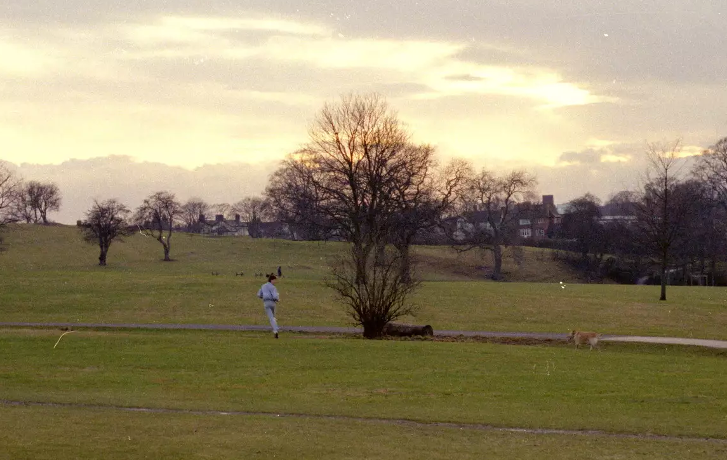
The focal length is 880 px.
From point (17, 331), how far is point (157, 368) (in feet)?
45.7

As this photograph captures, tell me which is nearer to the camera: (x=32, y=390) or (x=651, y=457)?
(x=651, y=457)

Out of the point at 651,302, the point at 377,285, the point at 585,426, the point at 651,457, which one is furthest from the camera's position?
the point at 651,302

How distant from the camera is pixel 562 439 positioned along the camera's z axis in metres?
12.6

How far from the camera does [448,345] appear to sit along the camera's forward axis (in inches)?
1092

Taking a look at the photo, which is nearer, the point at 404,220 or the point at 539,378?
the point at 539,378

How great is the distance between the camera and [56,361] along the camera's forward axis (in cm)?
2356

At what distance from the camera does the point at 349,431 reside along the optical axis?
13243 mm

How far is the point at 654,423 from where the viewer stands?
14220 millimetres

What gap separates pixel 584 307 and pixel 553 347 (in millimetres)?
20964

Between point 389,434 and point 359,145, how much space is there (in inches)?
2018

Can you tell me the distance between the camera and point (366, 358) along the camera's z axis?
24.1 m

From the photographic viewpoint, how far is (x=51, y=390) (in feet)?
60.9

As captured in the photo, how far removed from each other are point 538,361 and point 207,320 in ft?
68.6

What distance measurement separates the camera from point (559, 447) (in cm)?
1189

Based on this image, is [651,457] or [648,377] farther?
[648,377]

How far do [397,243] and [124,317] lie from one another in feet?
107

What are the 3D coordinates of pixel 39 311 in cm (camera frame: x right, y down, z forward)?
(-1749, 439, 4790)

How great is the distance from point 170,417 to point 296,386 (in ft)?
16.6

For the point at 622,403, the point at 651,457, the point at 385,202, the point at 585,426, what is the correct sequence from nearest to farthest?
1. the point at 651,457
2. the point at 585,426
3. the point at 622,403
4. the point at 385,202

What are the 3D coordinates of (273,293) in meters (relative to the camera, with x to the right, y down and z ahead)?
(-3.10, 2.21, 30.33)

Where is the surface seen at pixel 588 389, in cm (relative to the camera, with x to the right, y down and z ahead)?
(478, 340, 1838)

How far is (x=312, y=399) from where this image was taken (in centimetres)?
1732
